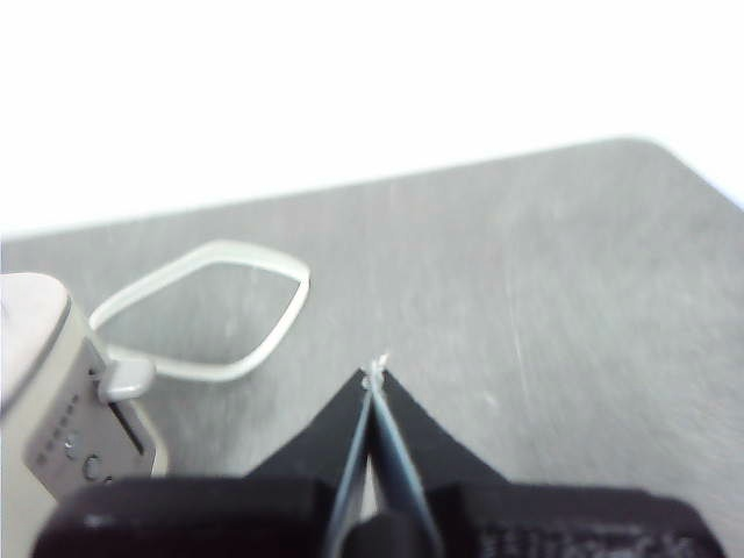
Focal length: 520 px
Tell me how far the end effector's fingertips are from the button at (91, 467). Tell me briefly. Measured at the fingertips, my distance to the button at (91, 467) is 0.229 m.
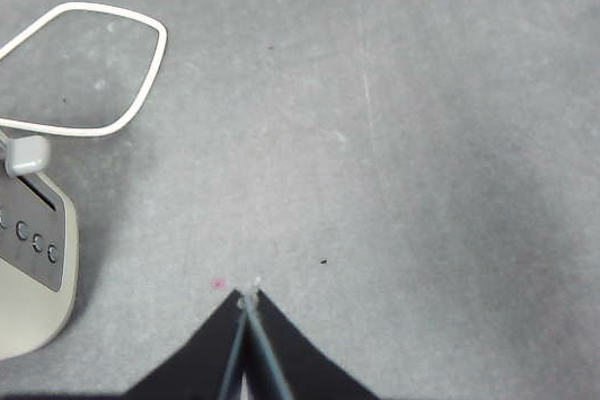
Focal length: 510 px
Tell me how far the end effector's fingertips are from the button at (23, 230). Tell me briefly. Measured at the fingertips, my distance to the button at (23, 230) is 0.263 m.
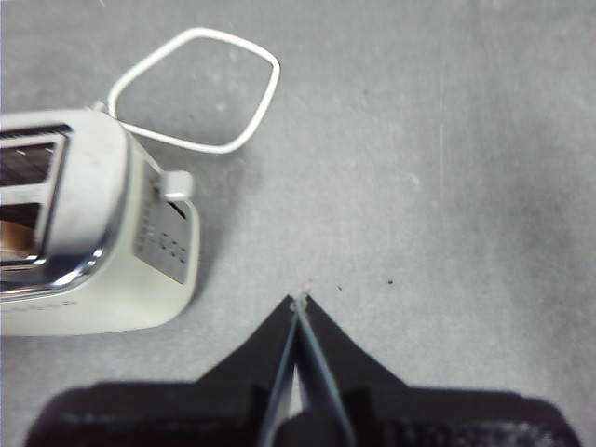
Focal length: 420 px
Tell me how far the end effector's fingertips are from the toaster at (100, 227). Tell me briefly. Measured at the fingertips, my distance to the toaster at (100, 227) is 0.212 m.
